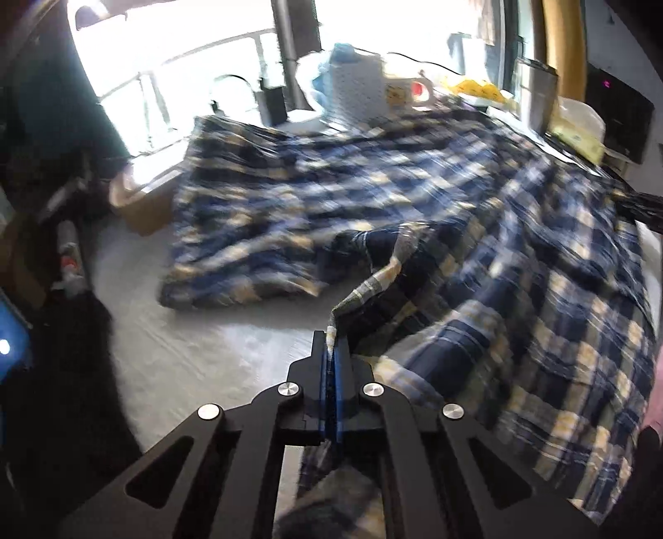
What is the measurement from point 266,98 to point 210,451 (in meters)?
0.41

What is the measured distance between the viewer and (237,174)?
237 millimetres

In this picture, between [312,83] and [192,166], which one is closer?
[192,166]

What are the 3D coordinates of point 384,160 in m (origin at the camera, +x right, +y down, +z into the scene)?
(0.061, -0.127, 0.260)

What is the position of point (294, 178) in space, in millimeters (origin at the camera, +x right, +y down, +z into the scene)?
(-35, -99, 248)

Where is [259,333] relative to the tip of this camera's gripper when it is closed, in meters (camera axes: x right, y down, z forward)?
(-0.044, 0.002, 0.023)

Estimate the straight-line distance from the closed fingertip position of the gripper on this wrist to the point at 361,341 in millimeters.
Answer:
18

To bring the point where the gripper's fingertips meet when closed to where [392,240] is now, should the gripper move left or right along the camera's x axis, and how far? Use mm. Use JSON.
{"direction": "right", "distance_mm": 36}

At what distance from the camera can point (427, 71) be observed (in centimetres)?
37.2

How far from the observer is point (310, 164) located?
264 millimetres

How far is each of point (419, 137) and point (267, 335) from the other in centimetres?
29.9

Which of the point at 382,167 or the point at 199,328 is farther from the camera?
the point at 382,167

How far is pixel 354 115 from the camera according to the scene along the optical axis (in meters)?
0.34

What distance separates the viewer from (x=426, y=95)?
1.281 feet

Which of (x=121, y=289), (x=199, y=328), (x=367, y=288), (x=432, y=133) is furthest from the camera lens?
(x=432, y=133)

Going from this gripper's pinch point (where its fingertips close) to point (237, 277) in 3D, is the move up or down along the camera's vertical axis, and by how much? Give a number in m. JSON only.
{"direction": "up", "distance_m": 0.033}

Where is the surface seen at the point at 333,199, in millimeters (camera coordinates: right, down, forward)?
(4, -64, 214)

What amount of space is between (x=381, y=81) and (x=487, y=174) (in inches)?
9.42

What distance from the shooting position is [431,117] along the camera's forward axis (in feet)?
1.02

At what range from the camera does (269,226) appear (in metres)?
0.20

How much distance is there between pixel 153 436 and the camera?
0.11m

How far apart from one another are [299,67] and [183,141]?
225mm

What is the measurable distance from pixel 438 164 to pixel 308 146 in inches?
6.14

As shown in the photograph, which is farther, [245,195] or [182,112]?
[182,112]

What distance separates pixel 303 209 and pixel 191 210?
0.339 feet

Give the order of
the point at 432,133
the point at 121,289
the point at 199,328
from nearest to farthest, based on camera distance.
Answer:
the point at 199,328 < the point at 121,289 < the point at 432,133

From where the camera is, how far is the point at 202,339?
0.15m
